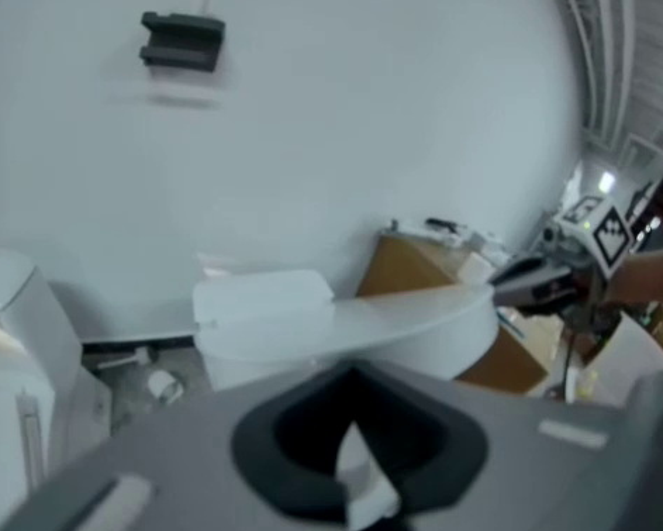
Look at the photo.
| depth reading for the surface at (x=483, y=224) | 1.398 m |
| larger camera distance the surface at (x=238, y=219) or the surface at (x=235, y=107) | the surface at (x=238, y=219) |
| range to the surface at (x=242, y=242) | 0.683 m |
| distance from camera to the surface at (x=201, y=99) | 0.385 m |
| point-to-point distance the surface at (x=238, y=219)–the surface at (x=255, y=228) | 0.065 m |
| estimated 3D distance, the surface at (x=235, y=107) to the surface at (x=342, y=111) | 0.301 m |
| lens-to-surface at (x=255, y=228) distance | 0.671 m |
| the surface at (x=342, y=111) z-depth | 0.541 m |
